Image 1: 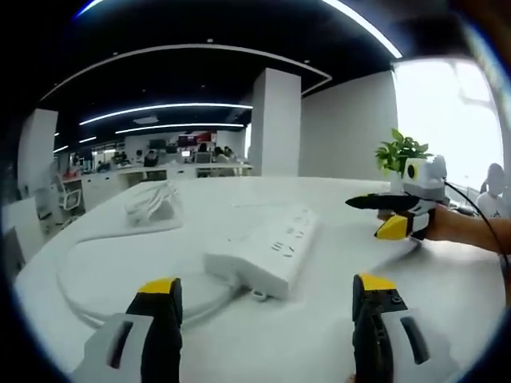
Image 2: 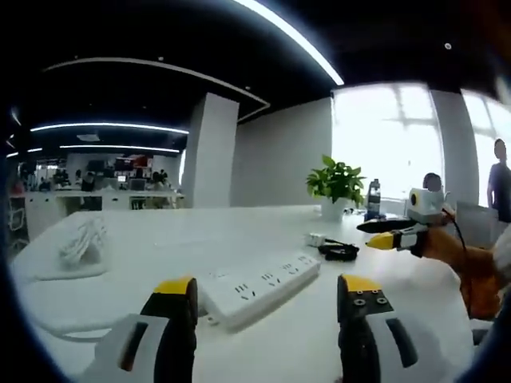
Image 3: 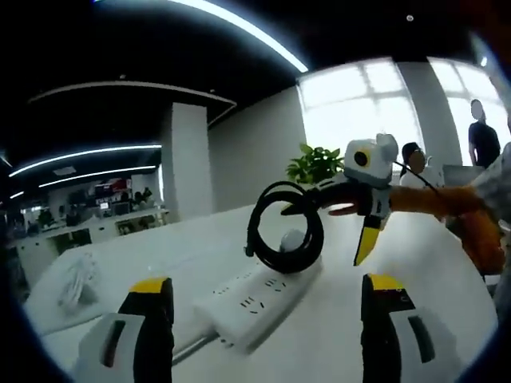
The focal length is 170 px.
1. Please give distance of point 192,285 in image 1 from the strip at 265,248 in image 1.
8.2 cm.
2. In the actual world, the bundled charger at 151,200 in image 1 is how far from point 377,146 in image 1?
276.5 cm.
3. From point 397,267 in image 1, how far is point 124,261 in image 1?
34.4 cm.
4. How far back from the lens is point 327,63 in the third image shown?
184.0 cm.
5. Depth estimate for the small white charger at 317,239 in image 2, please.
41.9 cm.
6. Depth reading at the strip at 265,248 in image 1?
16.2 cm.
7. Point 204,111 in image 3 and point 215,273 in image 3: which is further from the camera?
Point 204,111 in image 3.
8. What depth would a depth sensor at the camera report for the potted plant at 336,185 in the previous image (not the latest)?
86.6 cm.
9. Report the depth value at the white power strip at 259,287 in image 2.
18.8 cm.
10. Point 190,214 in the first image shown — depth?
33.8 cm.
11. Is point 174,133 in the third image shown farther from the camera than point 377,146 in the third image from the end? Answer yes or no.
Yes.
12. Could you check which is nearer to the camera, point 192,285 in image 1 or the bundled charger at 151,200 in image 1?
Point 192,285 in image 1.
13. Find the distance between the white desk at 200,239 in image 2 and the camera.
42.8 cm.
